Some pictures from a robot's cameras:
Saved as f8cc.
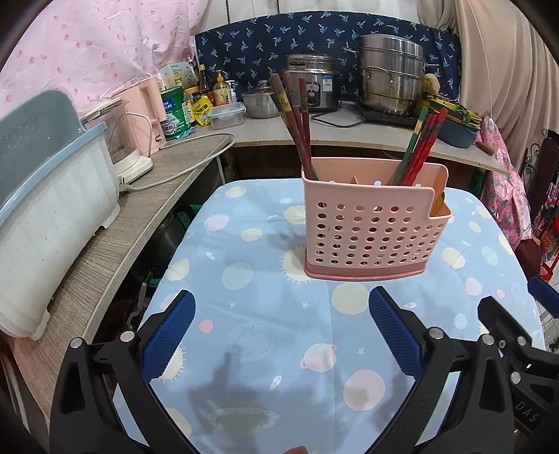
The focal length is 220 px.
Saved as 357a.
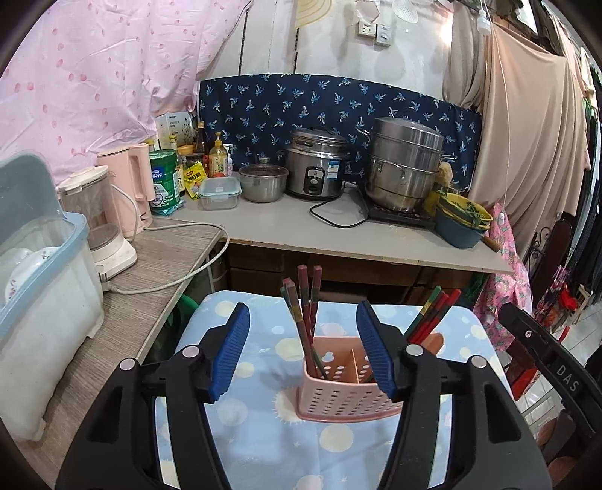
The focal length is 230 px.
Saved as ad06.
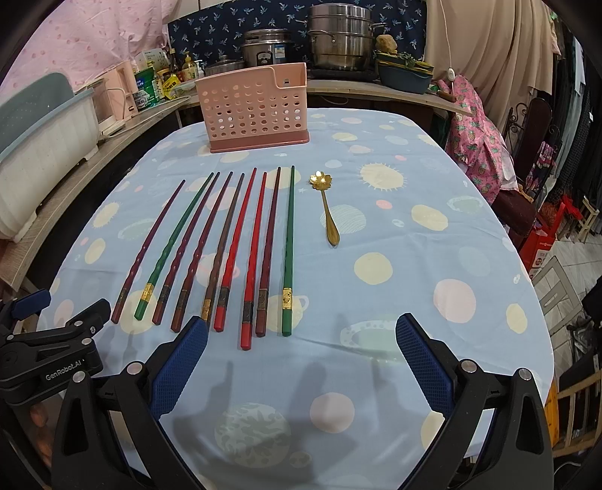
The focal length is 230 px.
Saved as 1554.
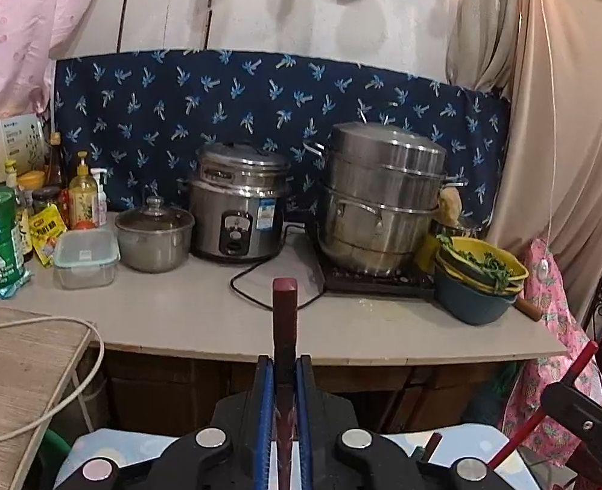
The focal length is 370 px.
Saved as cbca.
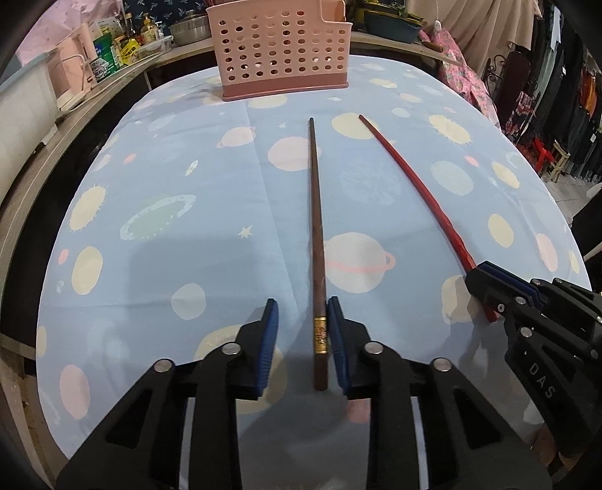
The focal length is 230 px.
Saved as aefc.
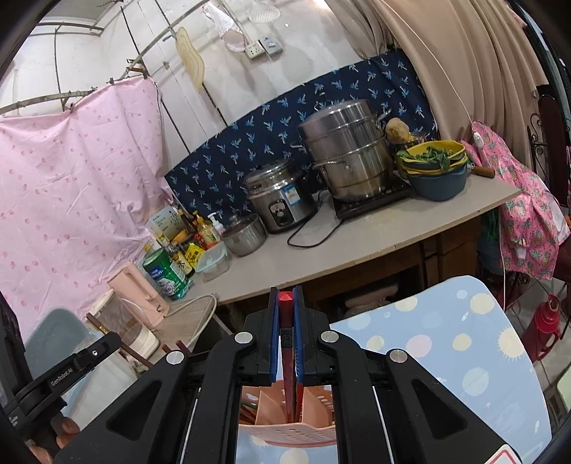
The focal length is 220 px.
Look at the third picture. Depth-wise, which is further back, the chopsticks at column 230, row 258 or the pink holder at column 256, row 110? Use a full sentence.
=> Comparing the pink holder at column 256, row 110 and the chopsticks at column 230, row 258, the more distant object is the pink holder.
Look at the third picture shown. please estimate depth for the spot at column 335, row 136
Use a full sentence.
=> The estimated depth of the spot at column 335, row 136 from the camera is 396 mm.
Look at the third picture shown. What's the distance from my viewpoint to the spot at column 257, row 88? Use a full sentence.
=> The camera depth at the spot at column 257, row 88 is 299 mm.
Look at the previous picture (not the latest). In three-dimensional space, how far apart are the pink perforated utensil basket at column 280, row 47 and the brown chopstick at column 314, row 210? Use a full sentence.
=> The vector from the pink perforated utensil basket at column 280, row 47 to the brown chopstick at column 314, row 210 has a length of 234 mm.
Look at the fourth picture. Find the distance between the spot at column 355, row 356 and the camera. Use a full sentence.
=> The range from the camera to the spot at column 355, row 356 is 635 mm.
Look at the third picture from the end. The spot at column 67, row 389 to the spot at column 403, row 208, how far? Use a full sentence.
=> The 3D distance between the spot at column 67, row 389 and the spot at column 403, row 208 comes to 759 mm.
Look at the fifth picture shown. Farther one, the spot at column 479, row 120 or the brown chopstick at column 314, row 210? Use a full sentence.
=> Of the spot at column 479, row 120 and the brown chopstick at column 314, row 210, the more remote from the camera is the spot at column 479, row 120.
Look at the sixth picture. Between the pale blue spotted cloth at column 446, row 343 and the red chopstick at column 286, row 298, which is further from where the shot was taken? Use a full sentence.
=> Of the red chopstick at column 286, row 298 and the pale blue spotted cloth at column 446, row 343, the one with the larger depth is the pale blue spotted cloth.
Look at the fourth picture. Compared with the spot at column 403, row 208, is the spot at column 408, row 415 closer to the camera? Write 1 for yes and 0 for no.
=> 0
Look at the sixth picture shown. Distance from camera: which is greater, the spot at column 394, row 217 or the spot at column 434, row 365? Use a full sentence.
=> Of the spot at column 394, row 217 and the spot at column 434, row 365, the one sitting further away is the spot at column 394, row 217.
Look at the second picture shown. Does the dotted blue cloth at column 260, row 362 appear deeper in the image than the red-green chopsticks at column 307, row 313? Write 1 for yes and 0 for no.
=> 1
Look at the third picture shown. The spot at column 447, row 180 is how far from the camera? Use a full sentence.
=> From the lens, the spot at column 447, row 180 is about 299 mm away.
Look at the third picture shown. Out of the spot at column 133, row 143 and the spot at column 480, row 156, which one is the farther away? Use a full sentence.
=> Comparing the spot at column 480, row 156 and the spot at column 133, row 143, the more distant object is the spot at column 480, row 156.
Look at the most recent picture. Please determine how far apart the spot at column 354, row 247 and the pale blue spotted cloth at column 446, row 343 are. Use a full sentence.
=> A string stretched from the spot at column 354, row 247 to the pale blue spotted cloth at column 446, row 343 would measure 372 mm.
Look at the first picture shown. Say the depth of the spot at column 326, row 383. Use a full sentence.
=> The distance from the camera to the spot at column 326, row 383 is 180 mm.
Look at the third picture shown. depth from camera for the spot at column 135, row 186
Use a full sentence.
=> The spot at column 135, row 186 lies at roughly 343 mm from the camera.
